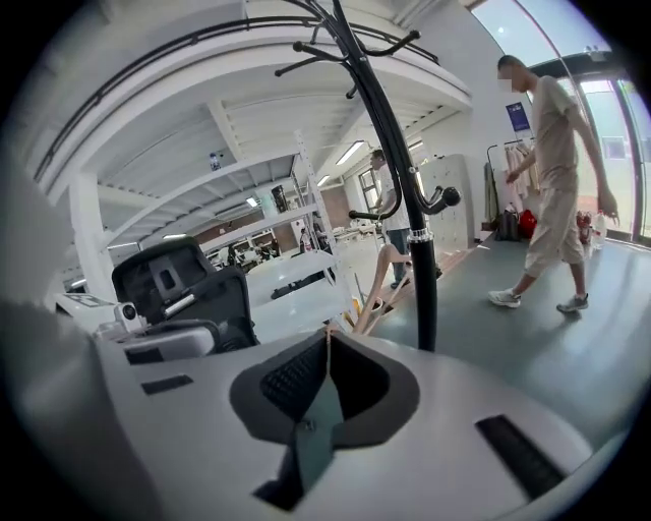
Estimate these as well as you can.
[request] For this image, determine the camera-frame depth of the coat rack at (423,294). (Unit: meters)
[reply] approximately 0.31 meters
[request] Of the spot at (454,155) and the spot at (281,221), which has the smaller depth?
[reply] the spot at (281,221)
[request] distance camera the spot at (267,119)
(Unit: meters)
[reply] approximately 1.68 meters
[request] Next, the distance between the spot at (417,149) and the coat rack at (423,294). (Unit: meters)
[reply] approximately 4.57 meters
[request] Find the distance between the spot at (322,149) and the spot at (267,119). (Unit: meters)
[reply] approximately 1.75 meters
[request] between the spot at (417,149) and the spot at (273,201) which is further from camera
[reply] the spot at (417,149)
